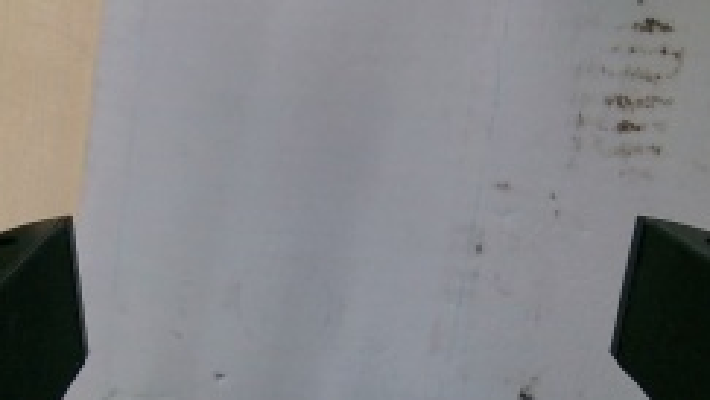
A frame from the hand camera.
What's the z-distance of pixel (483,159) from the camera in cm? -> approx. 31.3 centimeters
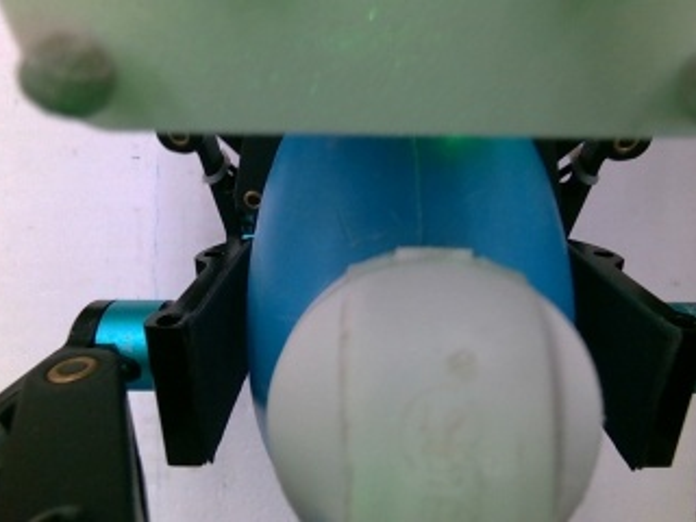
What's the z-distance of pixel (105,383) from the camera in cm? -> approx. 6.5 centimeters
